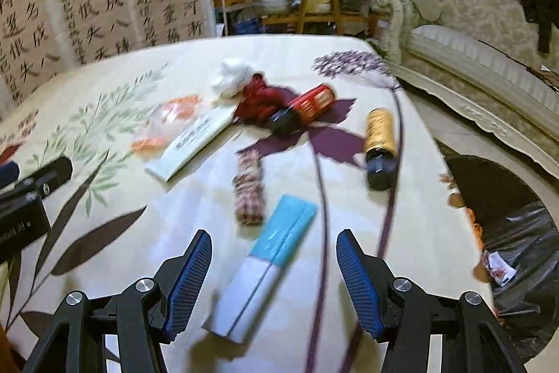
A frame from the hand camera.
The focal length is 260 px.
Q: In this image, which is closer: the red bottle at (311, 107) or the gold bottle at (379, 140)?
A: gold bottle
Q: How wide must the gripper open to fit around the blue-white box? (in metres) No need to be exact. Just the number.
A: 0.02
Q: Estimate the real-world distance between the gold bottle at (379, 140) and the patterned roll at (248, 190). (in metres) No need to be exact. Just the number.
A: 0.10
